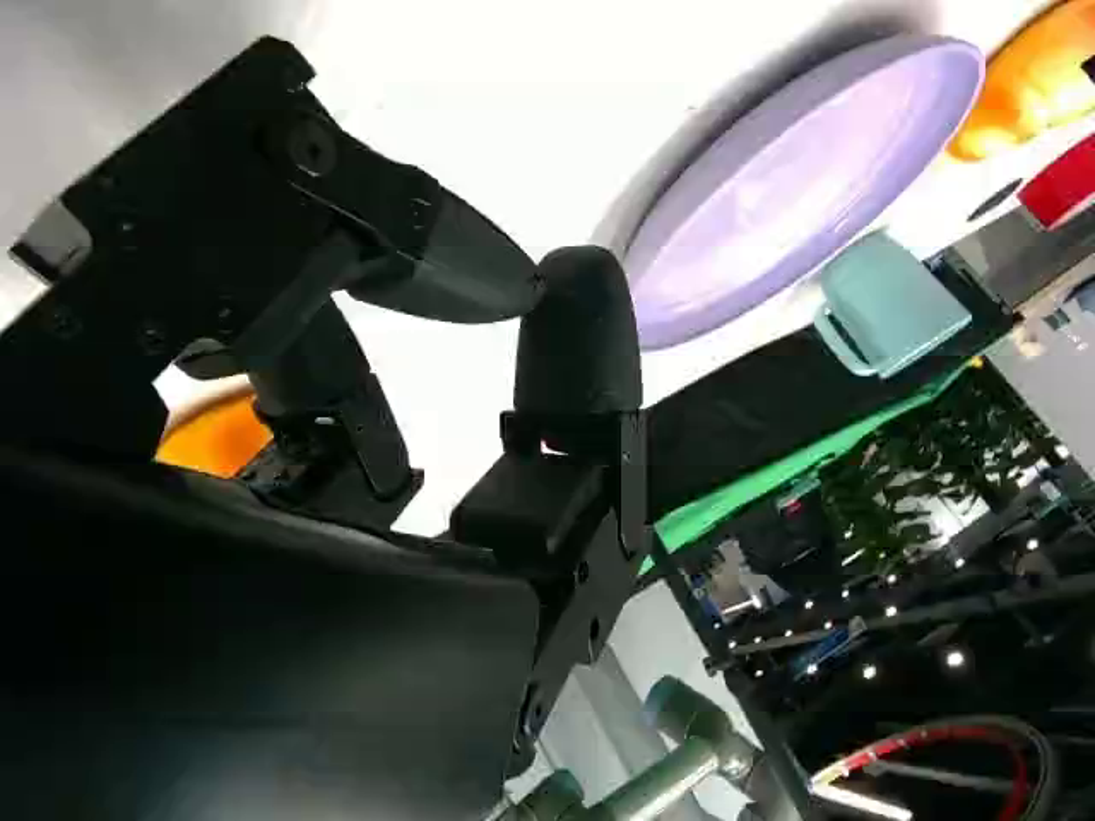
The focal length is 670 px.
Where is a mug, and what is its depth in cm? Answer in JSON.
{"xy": [883, 310], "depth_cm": 49.8}
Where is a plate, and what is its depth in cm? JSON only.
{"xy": [804, 171], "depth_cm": 33.5}
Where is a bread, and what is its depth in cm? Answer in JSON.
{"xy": [209, 431], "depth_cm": 23.8}
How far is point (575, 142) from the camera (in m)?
0.217
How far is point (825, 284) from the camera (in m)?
0.531
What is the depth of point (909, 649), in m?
4.584
